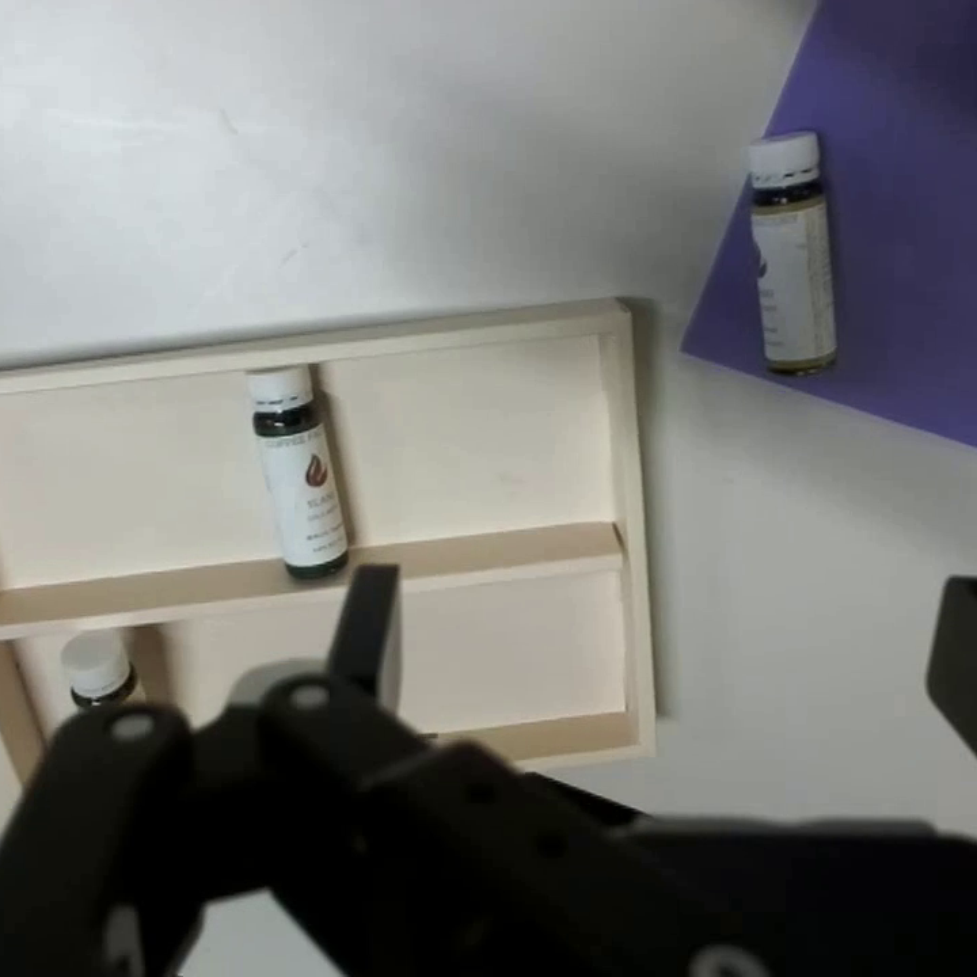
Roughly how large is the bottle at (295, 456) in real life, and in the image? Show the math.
True span ~ 7.7 cm
Opposite edges: (275, 369), (323, 575)
Apparent span = sqrt((323 - 275)**2 + (575 - 369)**2) = 212 px
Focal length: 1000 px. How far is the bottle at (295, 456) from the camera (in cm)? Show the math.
Distance = focal length * true span / apparent span = 1000 * 7.7 / 212 = 36.3 cm
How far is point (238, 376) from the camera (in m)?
0.355
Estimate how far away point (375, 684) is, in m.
0.126
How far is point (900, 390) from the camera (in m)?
0.370
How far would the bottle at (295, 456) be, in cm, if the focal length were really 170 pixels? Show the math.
Distance = focal length * true span / apparent span = 170 * 7.7 / 212 = 6.2 cm
